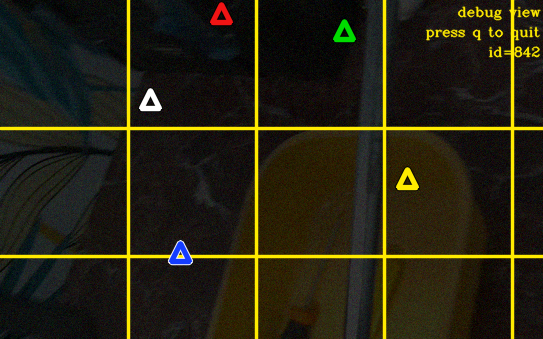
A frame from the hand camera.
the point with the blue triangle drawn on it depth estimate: 47.0 centimetres
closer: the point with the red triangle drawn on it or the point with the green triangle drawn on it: the point with the red triangle drawn on it
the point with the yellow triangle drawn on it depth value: 29.1 centimetres
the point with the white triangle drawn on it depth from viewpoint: 62.6 centimetres
